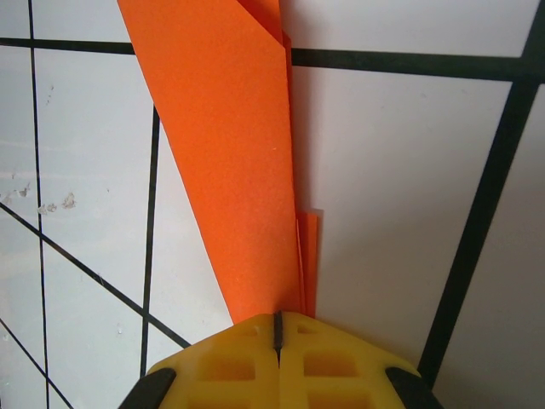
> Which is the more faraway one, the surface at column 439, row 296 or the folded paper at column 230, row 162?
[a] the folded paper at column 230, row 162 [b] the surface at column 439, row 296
a
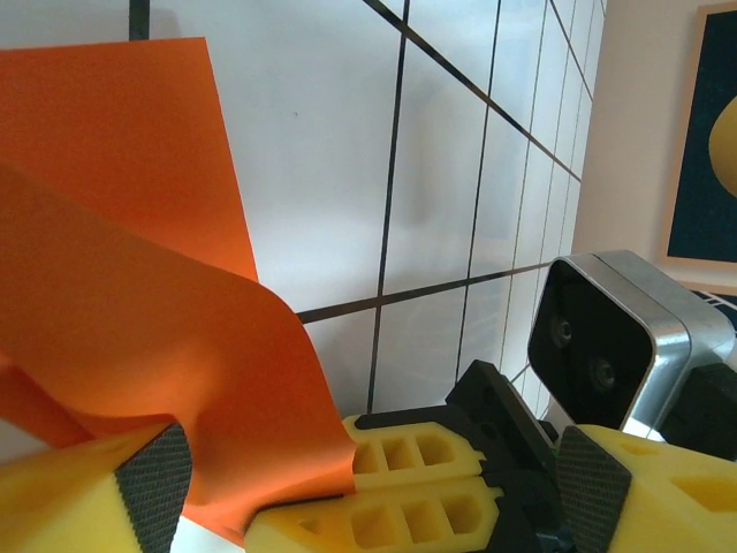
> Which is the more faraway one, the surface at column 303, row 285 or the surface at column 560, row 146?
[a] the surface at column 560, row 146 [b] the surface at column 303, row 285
a
